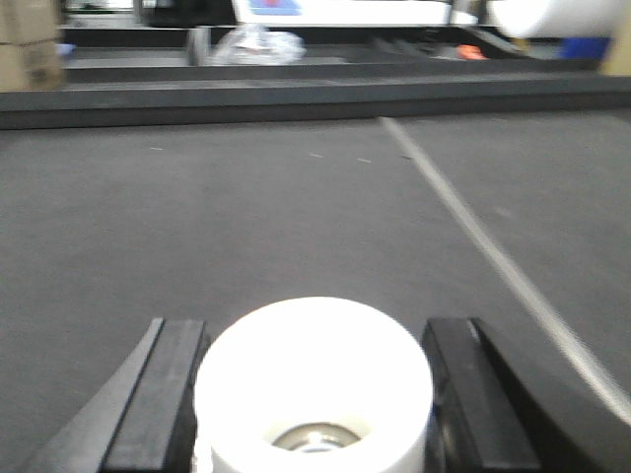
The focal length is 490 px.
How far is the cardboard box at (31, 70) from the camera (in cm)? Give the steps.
Real span ≈ 8.3 cm
Edges: (30, 44), (32, 89)
Span in the image = √((32 - 30)² + (89 - 44)²) = 45 px
Distance from the camera = focal length · real span / span in the image = 490 · 8.3 / 45 = 90.4 cm
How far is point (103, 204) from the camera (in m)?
0.77
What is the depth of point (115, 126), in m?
1.02
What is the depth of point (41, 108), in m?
0.95
